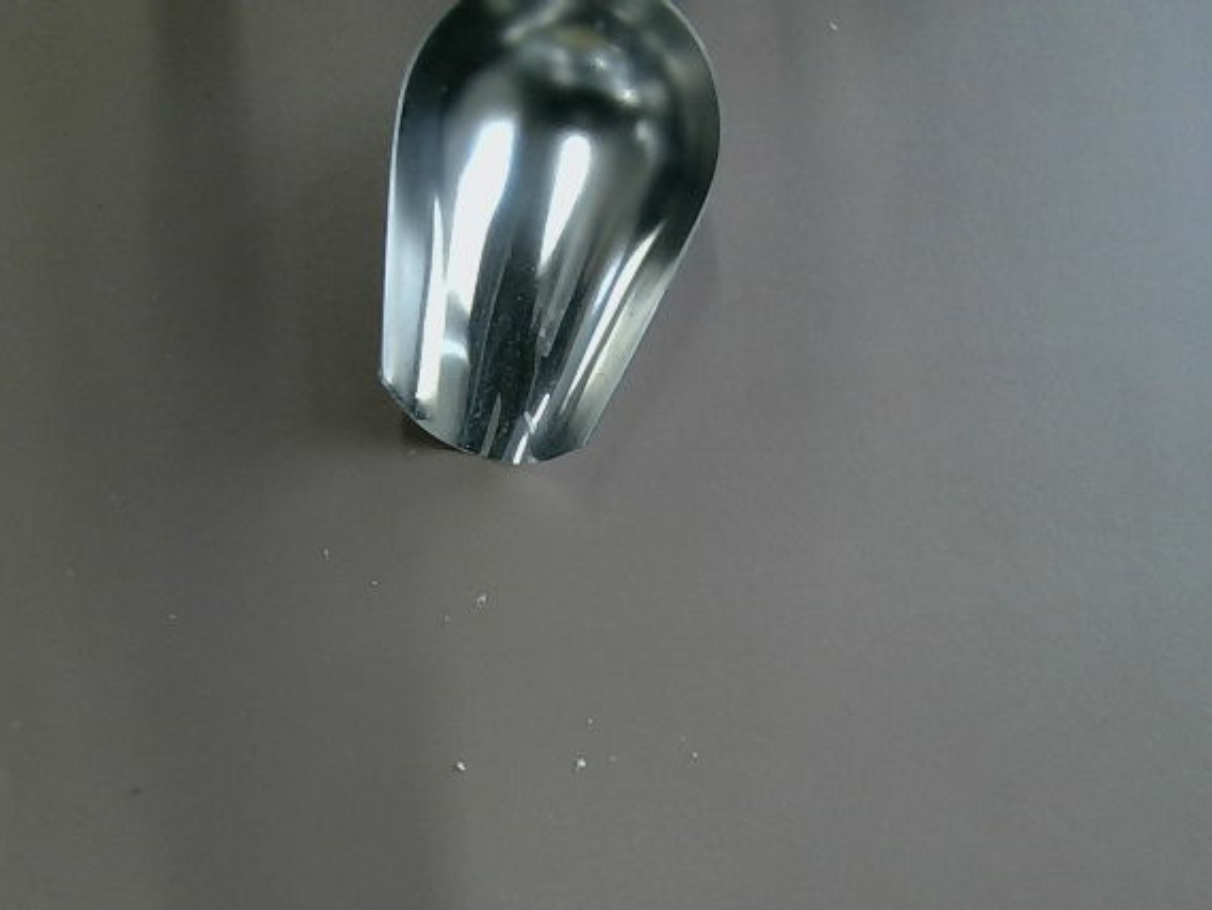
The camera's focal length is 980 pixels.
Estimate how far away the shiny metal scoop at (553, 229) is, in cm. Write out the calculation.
Physical size ≈ 9.3 cm
Edge pixels: (388, 219), (688, 238)
Apparent size = √((688 − 388)² + (238 − 219)²) = 301 px
Distance = focal length × physical size ÷ apparent size = 980 × 9.3 ÷ 301 = 30.3 cm
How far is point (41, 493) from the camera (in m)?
0.323
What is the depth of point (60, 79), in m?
0.327
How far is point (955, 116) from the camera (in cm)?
33.5
